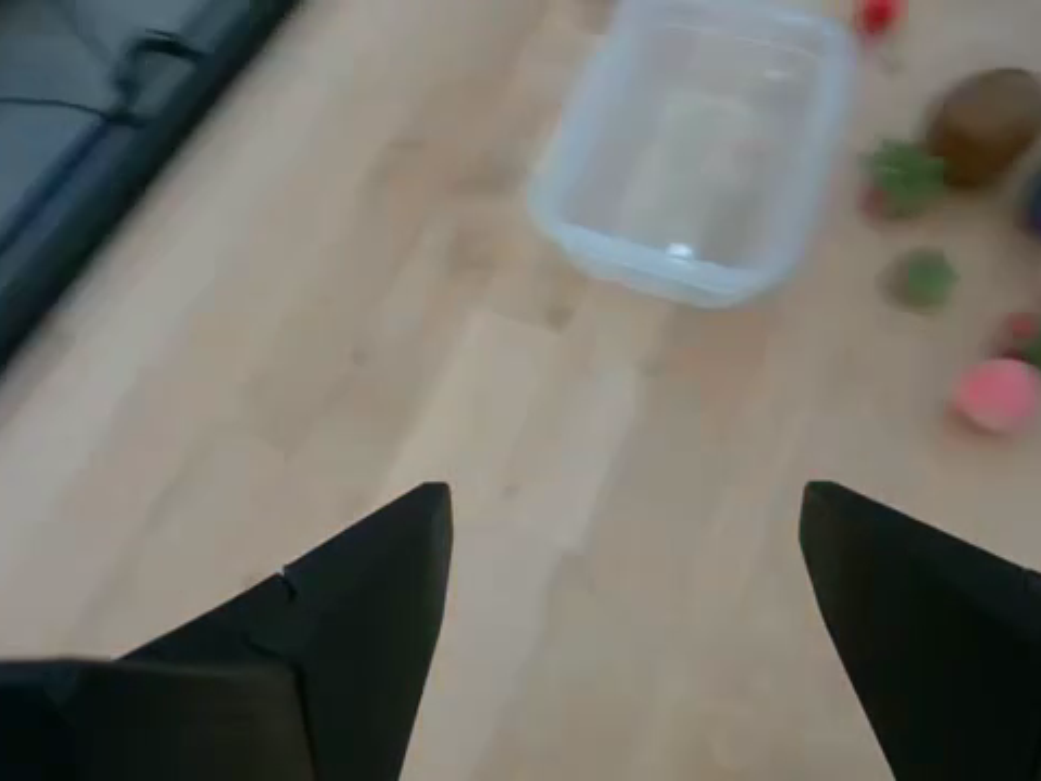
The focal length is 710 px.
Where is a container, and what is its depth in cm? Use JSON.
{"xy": [675, 191], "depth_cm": 37.8}
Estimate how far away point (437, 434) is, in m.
0.326
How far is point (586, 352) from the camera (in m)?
0.340
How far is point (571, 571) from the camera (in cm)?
29.7
